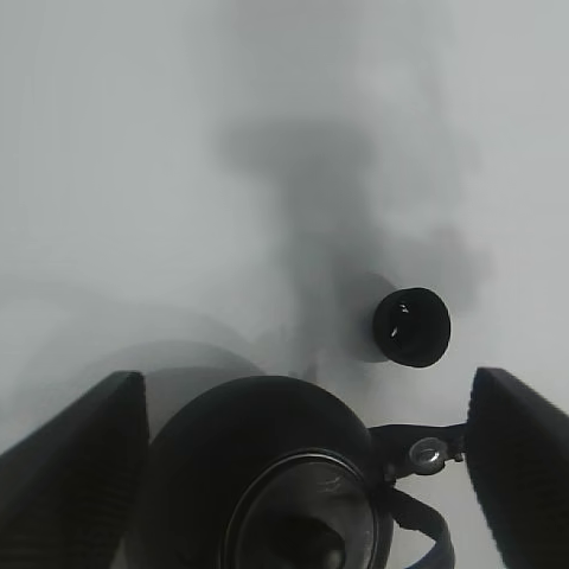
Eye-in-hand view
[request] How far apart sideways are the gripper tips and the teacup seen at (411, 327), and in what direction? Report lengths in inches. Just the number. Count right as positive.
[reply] +3
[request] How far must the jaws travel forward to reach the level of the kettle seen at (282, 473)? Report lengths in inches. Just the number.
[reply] 4
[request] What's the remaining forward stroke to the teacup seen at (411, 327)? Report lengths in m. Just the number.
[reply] 0.24
